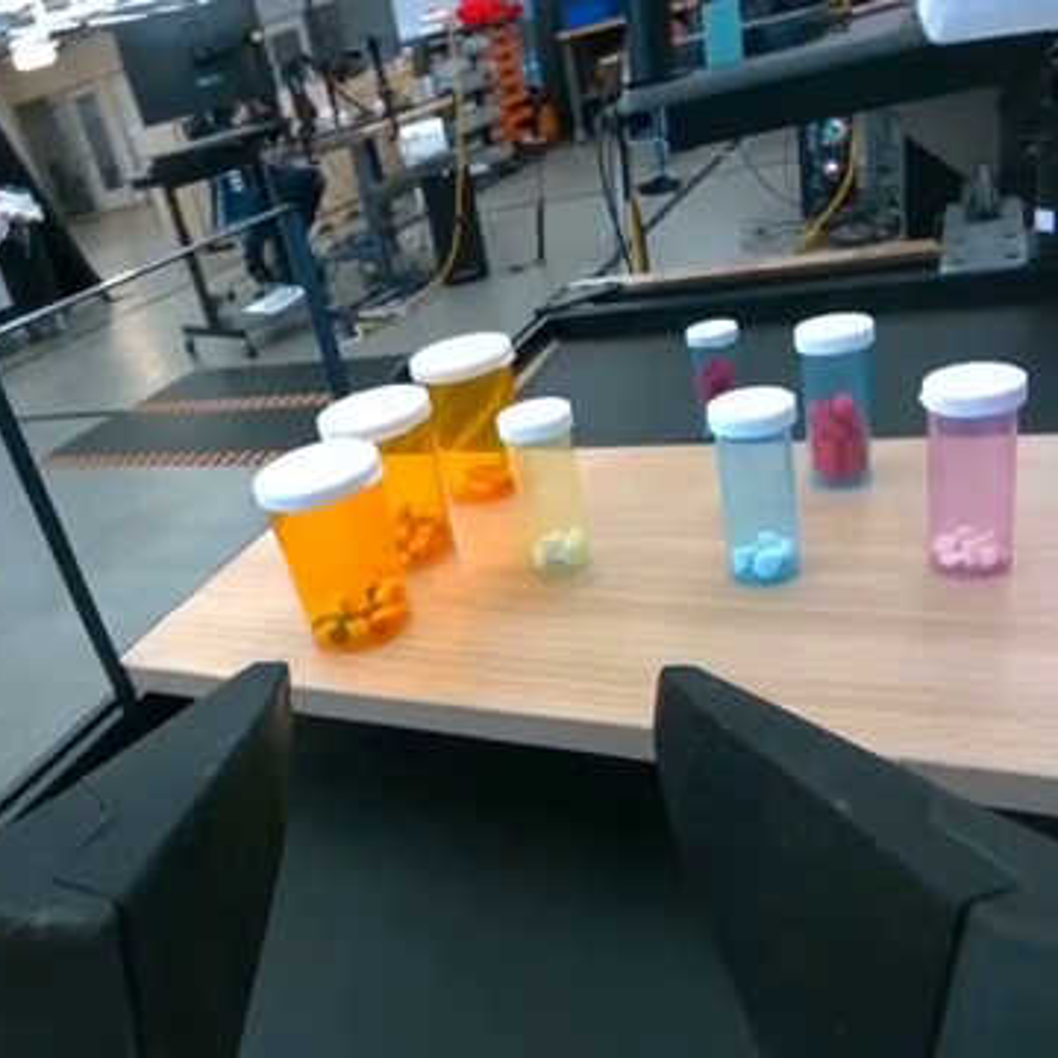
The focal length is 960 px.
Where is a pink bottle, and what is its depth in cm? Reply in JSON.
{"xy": [974, 395], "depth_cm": 26.8}
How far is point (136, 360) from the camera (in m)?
3.57
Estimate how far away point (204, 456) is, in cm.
246.9
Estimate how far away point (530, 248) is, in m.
3.25
